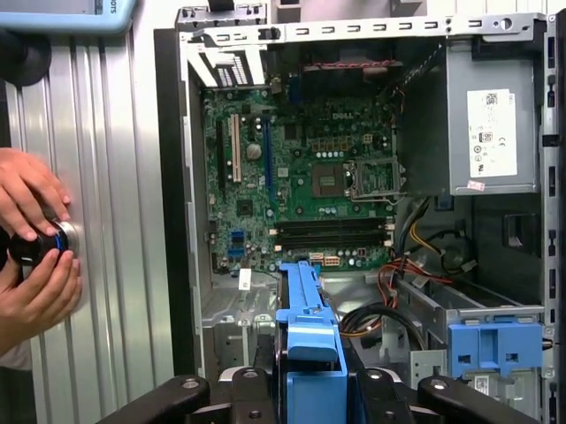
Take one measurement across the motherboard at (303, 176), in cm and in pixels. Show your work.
Real size ≈ 24.6 cm
Endpoints: (207, 181), (399, 173)
Size in pixels = √((399 - 207)² + (181 - 173)²) = 192 px
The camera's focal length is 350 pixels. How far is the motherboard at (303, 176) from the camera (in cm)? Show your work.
Distance = focal length · real size / size in pixels = 350 · 24.6 / 192 = 44.8 cm
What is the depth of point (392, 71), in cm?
32.9
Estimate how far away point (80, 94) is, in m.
0.47
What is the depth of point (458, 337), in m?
0.31
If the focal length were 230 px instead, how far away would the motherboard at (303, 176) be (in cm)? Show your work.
Distance = focal length · real size / size in pixels = 230 · 24.6 / 192 = 29.5 cm
